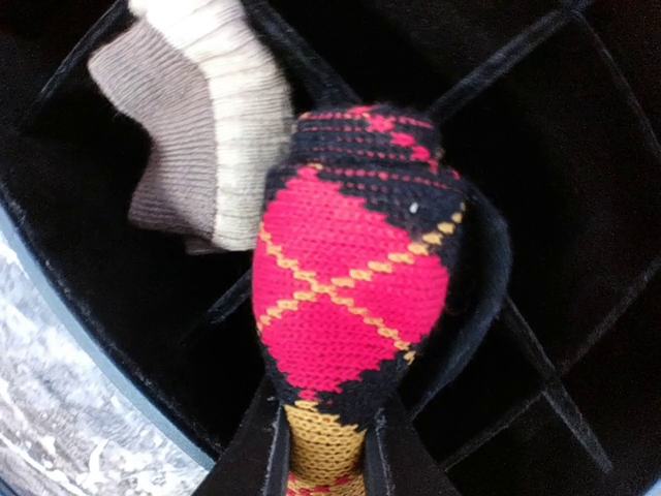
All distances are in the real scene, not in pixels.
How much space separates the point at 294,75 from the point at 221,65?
1.8cm

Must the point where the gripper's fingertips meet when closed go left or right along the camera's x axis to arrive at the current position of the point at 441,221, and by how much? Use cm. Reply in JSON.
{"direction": "right", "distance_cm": 1.9}

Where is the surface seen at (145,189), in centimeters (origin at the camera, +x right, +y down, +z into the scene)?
(-4.7, -1.6, 8.6)

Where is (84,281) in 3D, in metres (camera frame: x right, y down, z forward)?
(-0.065, 0.009, 0.083)

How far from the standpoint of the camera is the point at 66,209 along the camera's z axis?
3.28 inches

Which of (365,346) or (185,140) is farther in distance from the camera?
(185,140)

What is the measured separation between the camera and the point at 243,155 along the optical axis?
0.253ft

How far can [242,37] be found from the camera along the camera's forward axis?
7.2 cm

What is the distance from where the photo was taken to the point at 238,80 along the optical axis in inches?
2.92

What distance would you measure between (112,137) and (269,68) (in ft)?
0.165

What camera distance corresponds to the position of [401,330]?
5.6cm

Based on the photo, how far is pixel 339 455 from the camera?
4.7cm

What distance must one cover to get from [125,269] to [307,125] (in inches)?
2.54

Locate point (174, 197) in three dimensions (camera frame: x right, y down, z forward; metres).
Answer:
(-0.037, -0.013, 0.083)

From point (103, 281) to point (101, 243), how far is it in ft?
0.035

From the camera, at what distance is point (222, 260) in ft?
0.299

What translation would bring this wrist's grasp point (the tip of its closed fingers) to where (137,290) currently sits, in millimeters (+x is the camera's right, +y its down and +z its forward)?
(-51, -19, 6)

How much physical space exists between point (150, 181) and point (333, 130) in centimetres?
5.5

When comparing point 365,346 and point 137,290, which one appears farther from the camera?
point 137,290

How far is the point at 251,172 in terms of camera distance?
0.256ft

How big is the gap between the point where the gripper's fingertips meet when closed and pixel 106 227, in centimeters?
7.1

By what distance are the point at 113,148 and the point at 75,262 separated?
0.034 m

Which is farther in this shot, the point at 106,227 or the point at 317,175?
the point at 106,227

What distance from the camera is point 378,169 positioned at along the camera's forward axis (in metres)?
0.054
